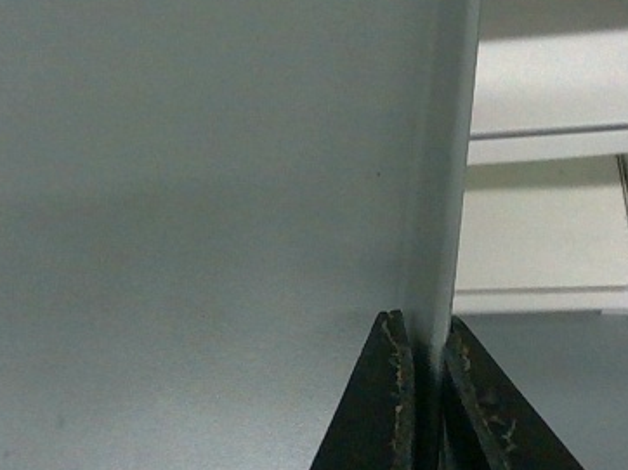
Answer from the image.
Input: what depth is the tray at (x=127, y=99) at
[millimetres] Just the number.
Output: 133
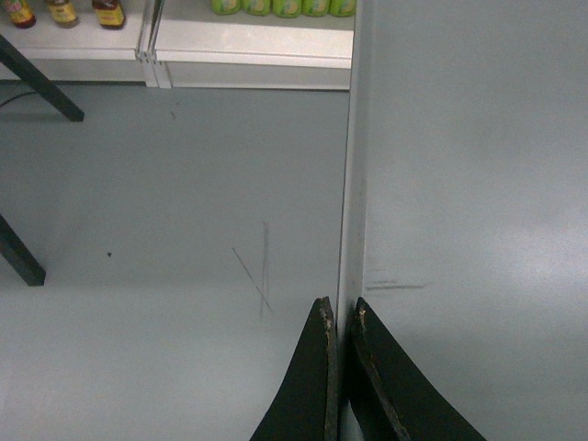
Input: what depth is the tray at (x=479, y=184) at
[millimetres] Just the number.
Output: 117
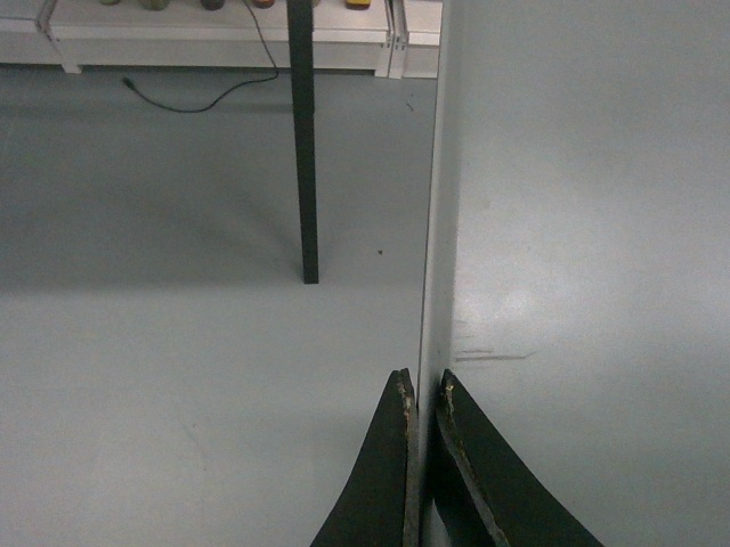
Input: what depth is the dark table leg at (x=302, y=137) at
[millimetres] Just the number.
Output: 798
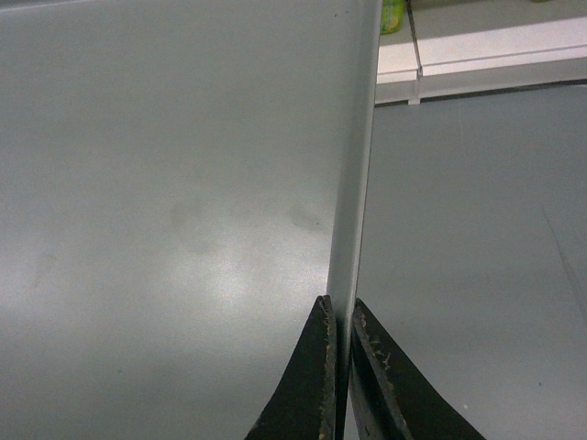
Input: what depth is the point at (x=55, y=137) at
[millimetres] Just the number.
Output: 152
